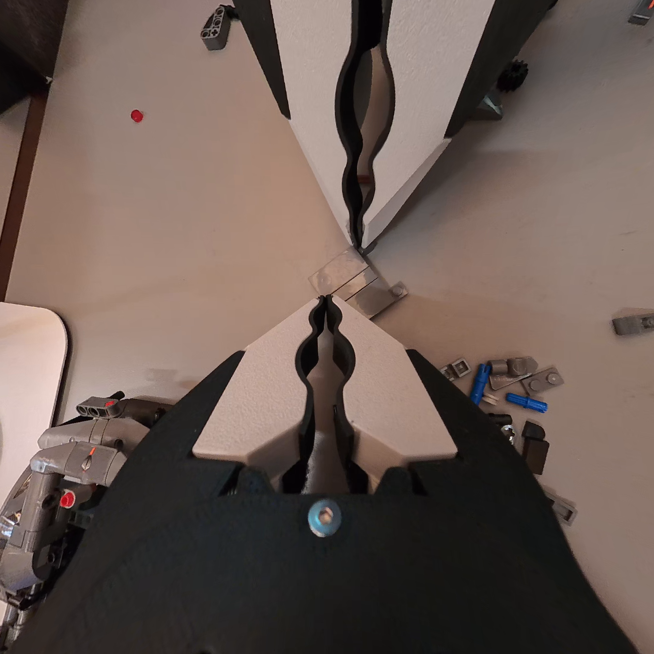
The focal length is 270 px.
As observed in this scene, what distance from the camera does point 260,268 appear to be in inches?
6.76

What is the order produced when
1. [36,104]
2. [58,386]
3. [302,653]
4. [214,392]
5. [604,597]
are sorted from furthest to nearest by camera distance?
[36,104] > [58,386] > [604,597] > [214,392] > [302,653]

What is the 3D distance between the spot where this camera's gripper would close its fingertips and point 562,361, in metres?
0.12

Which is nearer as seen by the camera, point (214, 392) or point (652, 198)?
point (214, 392)

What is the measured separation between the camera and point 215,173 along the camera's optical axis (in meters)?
0.19

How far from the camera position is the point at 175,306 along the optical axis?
0.597ft

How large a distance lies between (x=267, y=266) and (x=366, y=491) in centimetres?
13.9

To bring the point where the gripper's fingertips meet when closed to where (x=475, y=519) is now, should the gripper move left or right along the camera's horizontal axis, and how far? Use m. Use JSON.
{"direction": "right", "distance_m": 0.026}

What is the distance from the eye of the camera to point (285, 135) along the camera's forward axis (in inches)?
6.98

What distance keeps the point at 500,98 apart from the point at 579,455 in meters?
0.19

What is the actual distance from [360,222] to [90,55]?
0.29 metres

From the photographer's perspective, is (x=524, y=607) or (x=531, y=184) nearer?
(x=524, y=607)

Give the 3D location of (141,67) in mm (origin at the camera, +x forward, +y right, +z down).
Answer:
(210, -141, -198)

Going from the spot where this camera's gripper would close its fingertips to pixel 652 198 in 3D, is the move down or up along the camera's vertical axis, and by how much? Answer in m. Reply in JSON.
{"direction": "up", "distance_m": 0.046}

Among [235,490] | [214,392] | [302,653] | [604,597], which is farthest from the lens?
[604,597]

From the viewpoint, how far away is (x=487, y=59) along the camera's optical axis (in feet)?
0.24

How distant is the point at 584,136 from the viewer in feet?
0.46

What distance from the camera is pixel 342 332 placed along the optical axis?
0.341 ft

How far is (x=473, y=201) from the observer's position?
0.487ft

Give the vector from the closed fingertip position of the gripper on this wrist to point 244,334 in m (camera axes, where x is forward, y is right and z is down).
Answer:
(0.018, -0.051, 0.020)

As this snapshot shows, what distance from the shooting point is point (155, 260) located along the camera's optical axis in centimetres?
18.9

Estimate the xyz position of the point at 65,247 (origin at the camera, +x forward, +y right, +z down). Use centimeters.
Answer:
(20.8, -19.9, -6.1)

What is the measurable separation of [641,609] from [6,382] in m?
0.39

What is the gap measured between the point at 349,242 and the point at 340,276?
2.0 cm

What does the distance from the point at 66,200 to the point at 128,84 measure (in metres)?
0.10

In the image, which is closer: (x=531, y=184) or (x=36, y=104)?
(x=531, y=184)

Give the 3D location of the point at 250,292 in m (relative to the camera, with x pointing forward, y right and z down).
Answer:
(0.172, -0.048, -0.021)
